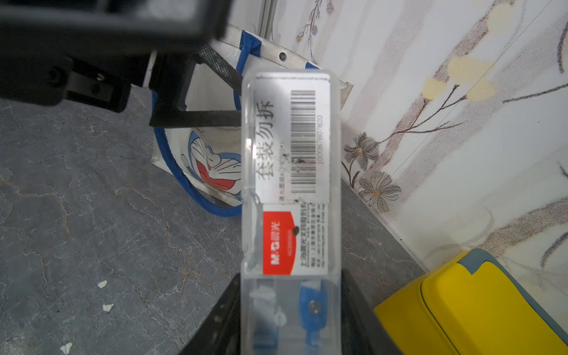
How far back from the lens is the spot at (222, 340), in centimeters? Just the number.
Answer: 6.6
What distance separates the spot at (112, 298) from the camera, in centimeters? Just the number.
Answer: 25.4
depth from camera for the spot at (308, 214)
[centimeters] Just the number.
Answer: 8.6
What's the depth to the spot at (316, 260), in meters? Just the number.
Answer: 0.087
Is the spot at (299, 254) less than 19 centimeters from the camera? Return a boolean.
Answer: true
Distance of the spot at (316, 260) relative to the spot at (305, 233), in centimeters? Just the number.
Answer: 1.2
